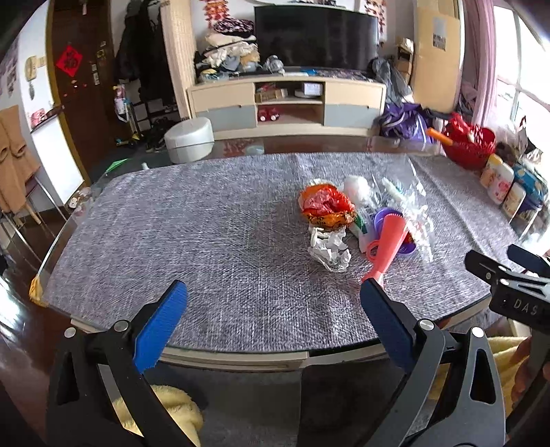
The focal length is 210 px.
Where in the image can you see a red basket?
(471, 144)

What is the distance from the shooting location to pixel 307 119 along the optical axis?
155.1 cm

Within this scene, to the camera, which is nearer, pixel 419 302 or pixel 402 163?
pixel 419 302

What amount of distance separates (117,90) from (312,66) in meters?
1.86

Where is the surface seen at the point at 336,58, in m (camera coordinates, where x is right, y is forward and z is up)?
(0.529, 1.389, 1.416)

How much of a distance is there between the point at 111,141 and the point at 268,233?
243.8 cm

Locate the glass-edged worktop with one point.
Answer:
(242, 357)

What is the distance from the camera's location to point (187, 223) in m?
0.32

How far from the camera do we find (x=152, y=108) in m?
1.60

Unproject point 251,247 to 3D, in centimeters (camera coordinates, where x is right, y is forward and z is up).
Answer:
(-3.3, 28.3, -3.4)

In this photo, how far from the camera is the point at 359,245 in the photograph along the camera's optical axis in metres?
0.27

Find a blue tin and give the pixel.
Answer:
(530, 182)

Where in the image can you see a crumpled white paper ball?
(330,249)

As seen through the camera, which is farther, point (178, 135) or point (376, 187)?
point (178, 135)

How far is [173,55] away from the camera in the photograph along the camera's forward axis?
3.263ft

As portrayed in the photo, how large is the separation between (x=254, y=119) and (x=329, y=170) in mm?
1265

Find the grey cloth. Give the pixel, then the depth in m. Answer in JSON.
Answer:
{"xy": [206, 233], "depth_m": 0.303}

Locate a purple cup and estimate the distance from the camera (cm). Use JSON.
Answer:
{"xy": [387, 217], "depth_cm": 24.2}

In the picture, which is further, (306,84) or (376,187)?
(306,84)

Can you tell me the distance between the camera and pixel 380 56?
1328 millimetres

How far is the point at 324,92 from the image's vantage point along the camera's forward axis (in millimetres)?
1297

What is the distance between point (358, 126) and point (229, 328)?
1686 mm

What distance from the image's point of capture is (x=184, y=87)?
47.69 inches
